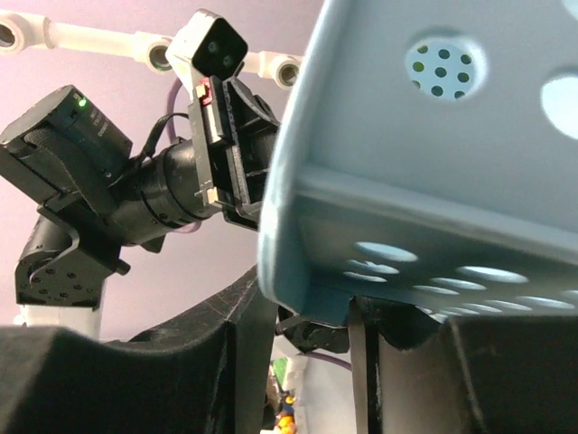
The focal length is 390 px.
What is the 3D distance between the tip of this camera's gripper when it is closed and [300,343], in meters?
0.309

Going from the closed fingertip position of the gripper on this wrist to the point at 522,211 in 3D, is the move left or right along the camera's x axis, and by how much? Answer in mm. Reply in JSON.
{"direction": "right", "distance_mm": 22}

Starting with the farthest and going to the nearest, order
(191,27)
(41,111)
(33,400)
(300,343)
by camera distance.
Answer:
(300,343)
(191,27)
(41,111)
(33,400)

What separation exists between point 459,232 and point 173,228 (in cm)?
27.6

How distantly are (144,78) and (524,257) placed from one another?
0.619 metres

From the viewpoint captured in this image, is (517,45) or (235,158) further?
(235,158)

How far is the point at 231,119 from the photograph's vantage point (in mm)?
266

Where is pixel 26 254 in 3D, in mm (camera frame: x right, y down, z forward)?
(-188, 27, 301)

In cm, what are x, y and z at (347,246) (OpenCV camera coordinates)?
(1.1, 0.5, 7.1)

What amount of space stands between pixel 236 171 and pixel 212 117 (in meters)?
0.040

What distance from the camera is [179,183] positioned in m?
0.278

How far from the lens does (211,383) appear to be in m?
0.062

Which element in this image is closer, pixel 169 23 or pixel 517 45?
pixel 517 45

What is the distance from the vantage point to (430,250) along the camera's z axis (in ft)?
0.205

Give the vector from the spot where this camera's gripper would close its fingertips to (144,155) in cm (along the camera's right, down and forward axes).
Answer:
(-11.5, -6.3, 15.0)

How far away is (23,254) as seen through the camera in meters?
0.304

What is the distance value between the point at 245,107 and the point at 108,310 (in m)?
0.569

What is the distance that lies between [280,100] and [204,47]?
36.0cm

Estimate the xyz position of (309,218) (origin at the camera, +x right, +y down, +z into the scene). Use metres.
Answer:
(0.003, 0.000, 0.061)

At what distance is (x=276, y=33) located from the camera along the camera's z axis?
0.608 meters

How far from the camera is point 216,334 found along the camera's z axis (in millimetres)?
76

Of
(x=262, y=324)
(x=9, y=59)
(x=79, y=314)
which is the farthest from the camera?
(x=9, y=59)

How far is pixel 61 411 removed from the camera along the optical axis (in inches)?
1.35

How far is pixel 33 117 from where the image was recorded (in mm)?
255

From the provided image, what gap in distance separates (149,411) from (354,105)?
46 mm

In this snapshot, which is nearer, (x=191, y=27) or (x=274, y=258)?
(x=274, y=258)

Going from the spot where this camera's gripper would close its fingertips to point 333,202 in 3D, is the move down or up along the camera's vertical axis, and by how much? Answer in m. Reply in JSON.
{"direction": "up", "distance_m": 0.020}
